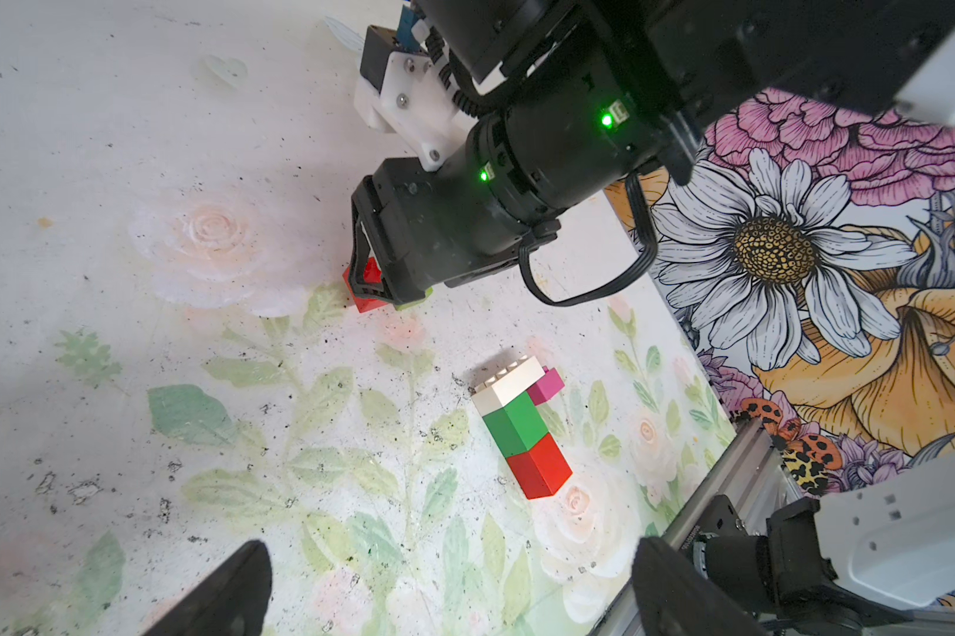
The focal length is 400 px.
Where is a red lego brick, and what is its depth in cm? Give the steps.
Location: (542, 470)
Endpoints: (518, 483), (563, 457)
Size in pixels = √((563 − 518)² + (483 − 457)²) = 52 px
Real size ≈ 4.3 cm
Distance = focal length × real size / size in pixels = 400 × 4.3 / 52 = 33.1 cm
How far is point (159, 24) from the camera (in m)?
0.331
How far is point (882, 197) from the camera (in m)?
0.477
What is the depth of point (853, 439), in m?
0.544
